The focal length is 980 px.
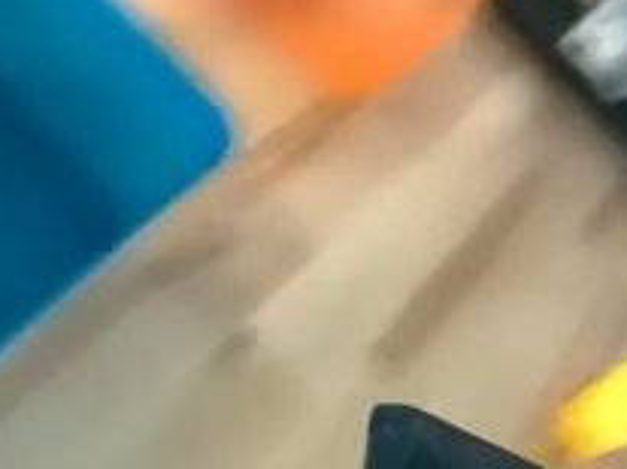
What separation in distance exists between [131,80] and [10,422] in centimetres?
13.7

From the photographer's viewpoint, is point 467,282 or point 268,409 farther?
point 467,282

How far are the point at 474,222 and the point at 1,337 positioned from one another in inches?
10.86

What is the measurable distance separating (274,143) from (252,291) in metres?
0.087

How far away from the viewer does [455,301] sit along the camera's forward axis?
49.2 centimetres

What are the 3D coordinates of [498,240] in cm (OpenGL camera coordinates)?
(9.0, -0.4, -53.5)

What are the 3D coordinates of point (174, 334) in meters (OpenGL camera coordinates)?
(-0.055, -0.039, -0.382)

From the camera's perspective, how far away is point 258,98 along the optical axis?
19.01 inches

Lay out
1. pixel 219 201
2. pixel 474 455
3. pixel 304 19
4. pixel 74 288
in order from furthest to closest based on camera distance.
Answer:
pixel 304 19 → pixel 219 201 → pixel 74 288 → pixel 474 455

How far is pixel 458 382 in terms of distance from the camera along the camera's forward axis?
1.518 ft

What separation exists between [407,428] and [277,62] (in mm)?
420

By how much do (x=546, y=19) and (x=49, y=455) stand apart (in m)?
0.452

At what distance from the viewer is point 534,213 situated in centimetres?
56.6

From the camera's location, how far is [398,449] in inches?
3.99

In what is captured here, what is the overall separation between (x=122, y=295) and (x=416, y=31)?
19.9 centimetres

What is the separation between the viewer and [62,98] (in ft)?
1.266

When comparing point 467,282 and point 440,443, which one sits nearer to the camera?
point 440,443

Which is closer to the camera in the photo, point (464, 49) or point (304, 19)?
point (304, 19)

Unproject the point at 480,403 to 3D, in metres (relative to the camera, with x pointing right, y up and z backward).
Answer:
(0.071, -0.076, -0.465)

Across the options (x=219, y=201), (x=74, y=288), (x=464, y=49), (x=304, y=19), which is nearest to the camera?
(x=74, y=288)

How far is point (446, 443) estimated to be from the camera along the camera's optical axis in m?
0.097

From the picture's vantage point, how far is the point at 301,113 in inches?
19.51

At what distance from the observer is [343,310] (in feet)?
1.458
